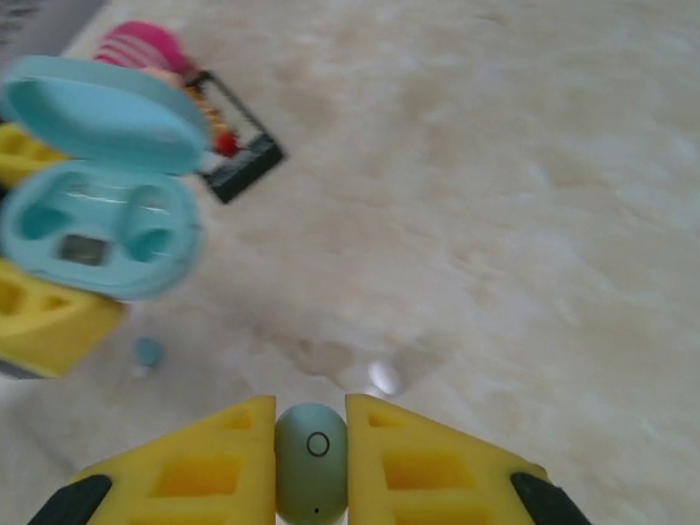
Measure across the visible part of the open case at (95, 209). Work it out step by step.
True size ≈ 6.0 cm
Edge pixels: (88, 290), (108, 65)
Size in the image = √((108 − 88)² + (290 − 65)²) = 226 px
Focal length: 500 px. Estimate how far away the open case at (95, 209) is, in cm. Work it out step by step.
Distance from the camera = focal length × true size ÷ size in the image = 500 × 6.0 ÷ 226 = 13.3 cm
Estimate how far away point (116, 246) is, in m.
0.139
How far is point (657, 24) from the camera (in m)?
0.351
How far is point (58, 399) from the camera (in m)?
0.368
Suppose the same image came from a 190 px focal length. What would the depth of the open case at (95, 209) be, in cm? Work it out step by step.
Distance from the camera = focal length × true size ÷ size in the image = 190 × 6.0 ÷ 226 = 5.0 cm
